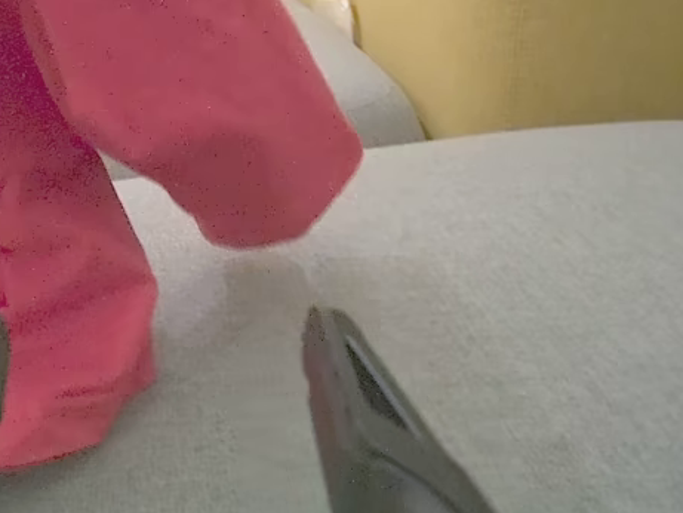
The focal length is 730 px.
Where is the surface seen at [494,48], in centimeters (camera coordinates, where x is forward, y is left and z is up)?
(66.6, -12.2, 17.4)

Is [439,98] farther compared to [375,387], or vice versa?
[439,98]

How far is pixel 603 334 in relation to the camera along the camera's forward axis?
0.983 ft

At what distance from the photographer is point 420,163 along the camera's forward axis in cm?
45.1

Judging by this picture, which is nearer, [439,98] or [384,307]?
[384,307]

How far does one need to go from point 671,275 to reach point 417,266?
0.328ft

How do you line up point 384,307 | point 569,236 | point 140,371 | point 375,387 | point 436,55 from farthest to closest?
point 436,55, point 569,236, point 384,307, point 140,371, point 375,387

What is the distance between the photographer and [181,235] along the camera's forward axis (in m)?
0.362

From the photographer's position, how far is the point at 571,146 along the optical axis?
48.0 centimetres

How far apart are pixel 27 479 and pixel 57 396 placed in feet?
0.094

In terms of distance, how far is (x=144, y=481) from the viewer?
22.2 cm

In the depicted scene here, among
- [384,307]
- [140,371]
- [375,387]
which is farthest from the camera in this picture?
[384,307]

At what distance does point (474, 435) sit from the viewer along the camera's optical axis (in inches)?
9.85

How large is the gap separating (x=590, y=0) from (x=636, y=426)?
45.6cm

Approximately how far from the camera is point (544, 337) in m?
0.296

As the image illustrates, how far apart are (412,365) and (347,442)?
19.2 cm

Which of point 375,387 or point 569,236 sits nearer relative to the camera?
point 375,387

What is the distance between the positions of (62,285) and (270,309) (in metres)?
0.094

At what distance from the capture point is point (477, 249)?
1.165 feet

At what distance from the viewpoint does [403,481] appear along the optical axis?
0.081 meters

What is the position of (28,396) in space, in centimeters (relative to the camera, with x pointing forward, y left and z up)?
(22.0, 10.0, -4.6)

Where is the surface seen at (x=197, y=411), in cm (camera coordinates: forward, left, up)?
(25.0, 4.9, -5.4)

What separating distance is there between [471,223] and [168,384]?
18.1cm
